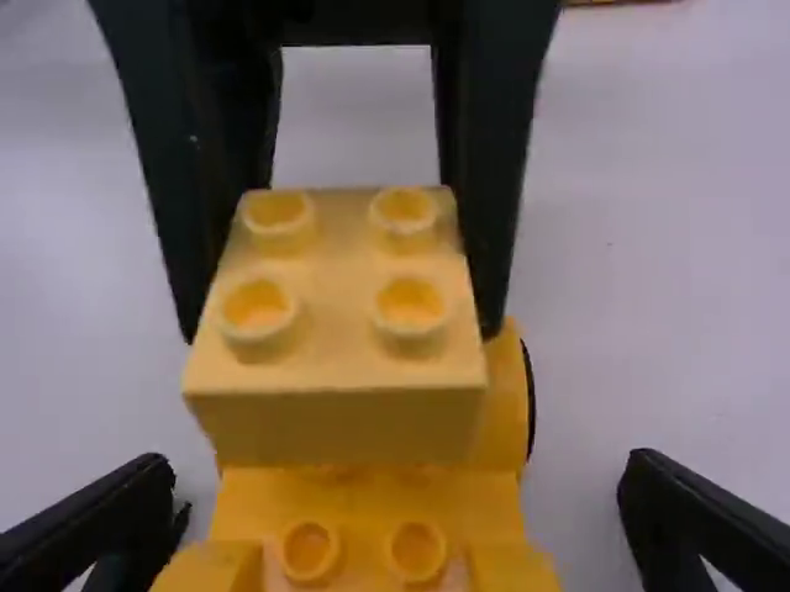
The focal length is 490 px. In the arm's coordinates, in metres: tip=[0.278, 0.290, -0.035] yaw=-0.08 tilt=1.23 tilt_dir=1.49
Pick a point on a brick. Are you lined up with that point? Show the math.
Brick: at (340, 358)
Where the gripper would land if it went straight down: (400, 479)
Gap right in the image ≈ -0.006 m
Gap up in the image ≈ -0.010 m (measured in the arm's xy plane; from this camera angle, the point appears above the landing spot)
Image right, in the arm's axes = (cos(yaw), sin(yaw)) = (cos(-0.08), sin(-0.08)) = (0.997, -0.080)
Image up, in the arm's axes = (-sin(yaw), cos(yaw)) = (0.080, 0.997)
Move = gap right * image right + gap up * image up = -0.006 * (0.997, -0.080) + (-0.010) * (0.080, 0.997) = (-0.007, -0.009) m
Target = tip + move = (0.278, 0.290) + (-0.007, -0.009) = (0.271, 0.281) m
Distance to move = sqrt((-0.007)^2 + (-0.009)^2) = 0.011 m
Lined up (within 0.02 m)? 0.011 < 0.02, so yes
